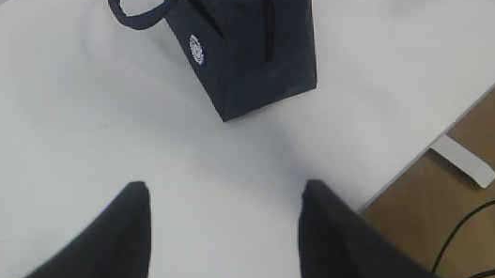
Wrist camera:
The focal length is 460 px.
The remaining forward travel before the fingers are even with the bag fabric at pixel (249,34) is 33.1 cm.
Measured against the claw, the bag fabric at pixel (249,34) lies right.
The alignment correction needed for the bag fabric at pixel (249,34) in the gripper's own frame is 2.8 cm right and 3.4 cm down.
